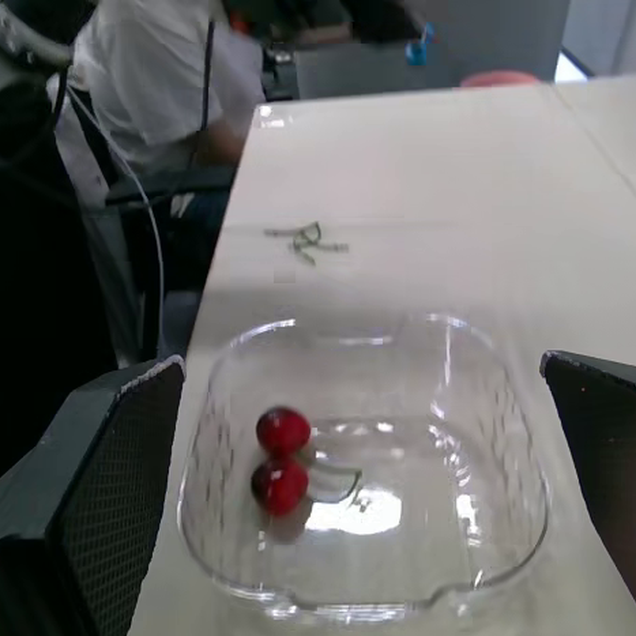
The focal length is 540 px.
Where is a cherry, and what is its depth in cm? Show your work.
Position in the image: (279, 482)
Edge pixels: (260, 503), (300, 464)
Span in pixels = sqrt((300 - 260)^2 + (503 - 464)^2) = 56 px
True span ≈ 3.0 cm
Distance from the camera = focal length * true span / span in pixels = 540 * 3.0 / 56 = 28.9 cm
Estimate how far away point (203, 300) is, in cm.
45.0
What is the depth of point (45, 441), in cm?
6.5
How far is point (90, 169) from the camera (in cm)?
88.0
